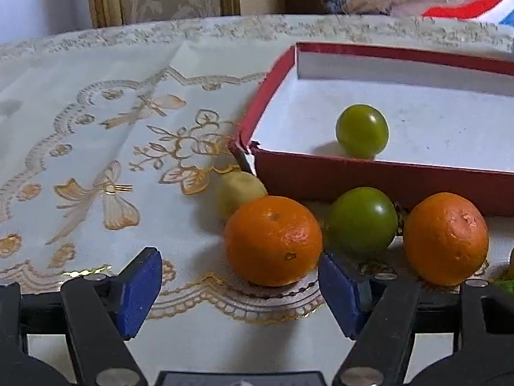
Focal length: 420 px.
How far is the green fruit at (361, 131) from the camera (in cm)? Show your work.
Real size ≈ 3.5 cm
Opposite edges: (335, 129), (389, 134)
Size in pixels = √((389 - 335)² + (134 - 129)²) = 54 px
Distance = focal length · real size / size in pixels = 420 · 3.5 / 54 = 27.2 cm
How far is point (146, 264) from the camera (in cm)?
11.9
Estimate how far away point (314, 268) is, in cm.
19.2
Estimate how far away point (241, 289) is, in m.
0.18
